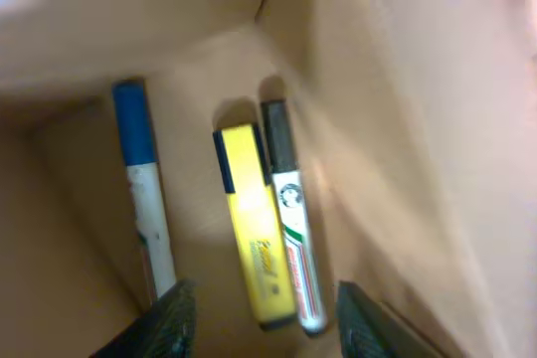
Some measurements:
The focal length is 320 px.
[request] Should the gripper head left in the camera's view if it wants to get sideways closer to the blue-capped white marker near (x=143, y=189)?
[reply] yes
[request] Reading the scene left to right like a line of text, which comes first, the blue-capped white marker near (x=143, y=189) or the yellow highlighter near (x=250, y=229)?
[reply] the blue-capped white marker
